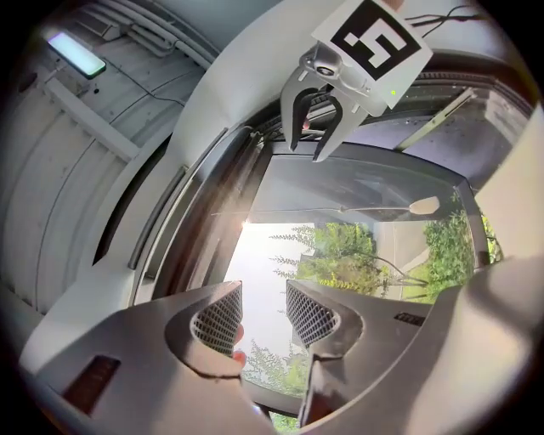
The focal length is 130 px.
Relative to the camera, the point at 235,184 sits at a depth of 31.5 cm.
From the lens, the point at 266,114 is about 34.7 cm away.
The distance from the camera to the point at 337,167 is 36.7 cm.
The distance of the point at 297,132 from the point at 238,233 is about 25.1 cm.
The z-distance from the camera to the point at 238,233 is 31.3 cm.
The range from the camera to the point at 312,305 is 7.0 cm.
